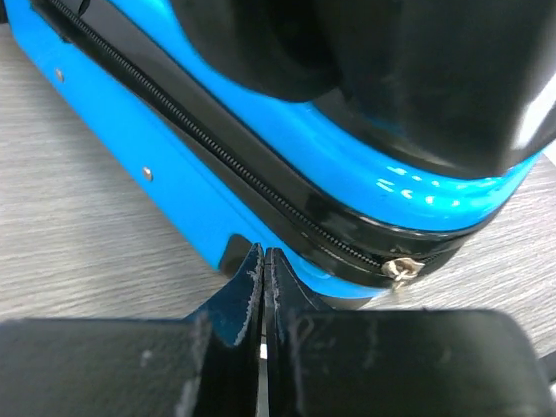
Looking through the camera, the spot at pixel (200, 62) is about 0.15 m away.
The real-world distance between the spot at pixel (362, 291) and the spot at pixel (133, 87) is approximately 0.14 m.
The spot at pixel (27, 290) is at a depth of 0.22 m.
Between the spot at pixel (133, 87) and the spot at pixel (308, 148), the one closer to the camera is the spot at pixel (308, 148).
The spot at pixel (292, 204) lies at roughly 0.15 m from the camera.
Looking at the spot at pixel (308, 366) and the spot at pixel (362, 291), what sits nearer the lens is the spot at pixel (308, 366).
